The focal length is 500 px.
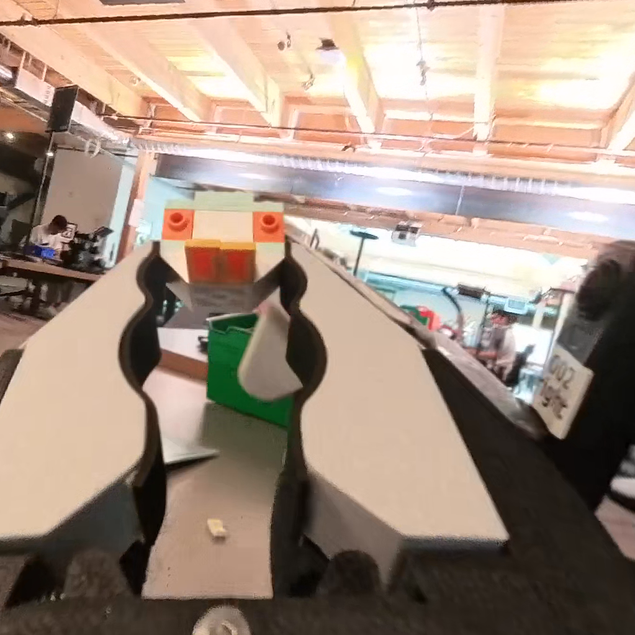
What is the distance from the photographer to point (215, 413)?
1.871 ft

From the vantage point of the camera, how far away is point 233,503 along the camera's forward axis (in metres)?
0.343

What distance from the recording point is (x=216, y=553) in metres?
0.275

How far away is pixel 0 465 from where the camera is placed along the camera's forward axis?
0.213 feet

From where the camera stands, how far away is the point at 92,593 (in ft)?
0.176

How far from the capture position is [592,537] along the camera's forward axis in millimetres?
72

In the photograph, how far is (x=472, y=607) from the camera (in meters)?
0.062

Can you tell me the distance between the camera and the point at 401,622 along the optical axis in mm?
55

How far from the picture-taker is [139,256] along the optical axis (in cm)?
11.6
